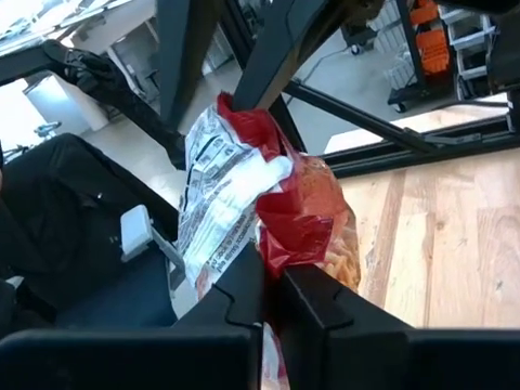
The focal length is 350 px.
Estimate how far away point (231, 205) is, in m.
0.106
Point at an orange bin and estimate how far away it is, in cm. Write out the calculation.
Position in the image: (430, 39)
Edges: (428, 32), (439, 72)
Apparent span = √((439 - 428)² + (72 - 32)²) = 41 px
Actual span ≈ 26.3 cm
Distance from the camera = focal length × actual span / apparent span = 350 × 26.3 / 41 = 224.5 cm
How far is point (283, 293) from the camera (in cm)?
8.4
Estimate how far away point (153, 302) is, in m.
1.179
